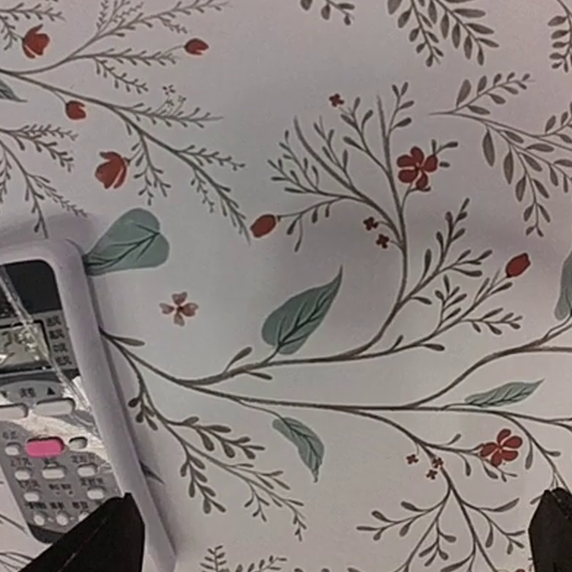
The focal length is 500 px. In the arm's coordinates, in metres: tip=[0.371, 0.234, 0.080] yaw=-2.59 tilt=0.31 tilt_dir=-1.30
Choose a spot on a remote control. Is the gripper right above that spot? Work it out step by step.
Remote control: at (21, 306)
Going straight down, the gripper lands at: (315, 403)
Error right in the image ≈ -0.091 m
Error up in the image ≈ 0.039 m
Image right, in the arm's axes = (cos(yaw), sin(yaw)) = (cos(-2.59), sin(-2.59)) = (-0.852, -0.524)
Image up, in the arm's axes = (-sin(yaw), cos(yaw)) = (0.524, -0.852)
Move = error right × image right + error up × image up = -0.091 × (-0.852, -0.524) + 0.039 × (0.524, -0.852) = (0.098, 0.014) m
New position = tip + move = (0.371, 0.234) + (0.098, 0.014) = (0.469, 0.248) m
Length of the move = √(0.098² + 0.014²) = 0.099 m
Lined up (within 0.02 m)? 0.099 ≥ 0.02, so no
